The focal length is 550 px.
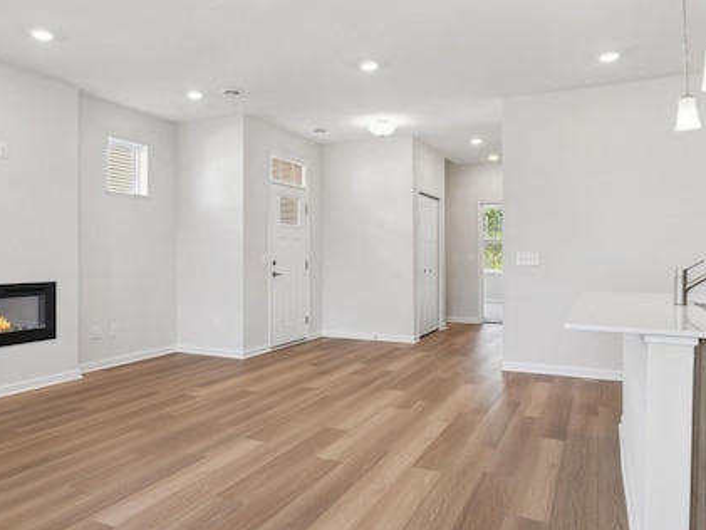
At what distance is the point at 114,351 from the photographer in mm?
5589

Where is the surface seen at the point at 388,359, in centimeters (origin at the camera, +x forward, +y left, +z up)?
(615, -37, -105)

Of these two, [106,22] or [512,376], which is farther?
[512,376]

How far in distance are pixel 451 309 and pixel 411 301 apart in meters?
2.64

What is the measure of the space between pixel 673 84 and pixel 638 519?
4.17 m

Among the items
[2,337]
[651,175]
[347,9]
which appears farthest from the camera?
[651,175]

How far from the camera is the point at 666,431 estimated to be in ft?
6.61

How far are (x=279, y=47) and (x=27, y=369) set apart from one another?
135 inches

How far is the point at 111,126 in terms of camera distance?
5.51 metres

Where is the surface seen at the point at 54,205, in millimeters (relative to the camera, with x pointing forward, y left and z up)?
(4695, 2700, 539)

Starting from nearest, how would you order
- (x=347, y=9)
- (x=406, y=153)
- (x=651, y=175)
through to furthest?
(x=347, y=9) → (x=651, y=175) → (x=406, y=153)

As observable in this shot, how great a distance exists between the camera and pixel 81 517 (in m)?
2.34

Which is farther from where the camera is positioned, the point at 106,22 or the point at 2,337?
the point at 2,337

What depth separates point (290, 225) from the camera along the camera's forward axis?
7052 mm

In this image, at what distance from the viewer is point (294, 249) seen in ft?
23.4

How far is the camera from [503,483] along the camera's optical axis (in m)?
2.87

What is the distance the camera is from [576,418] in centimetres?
403

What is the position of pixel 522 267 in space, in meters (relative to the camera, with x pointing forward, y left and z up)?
(5.59, -1.66, -0.02)

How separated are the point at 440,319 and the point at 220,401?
5.16 meters

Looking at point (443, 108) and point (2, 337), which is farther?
point (443, 108)

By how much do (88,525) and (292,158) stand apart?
542 centimetres

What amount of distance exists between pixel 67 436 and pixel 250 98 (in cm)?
357

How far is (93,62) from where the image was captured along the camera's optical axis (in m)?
4.31
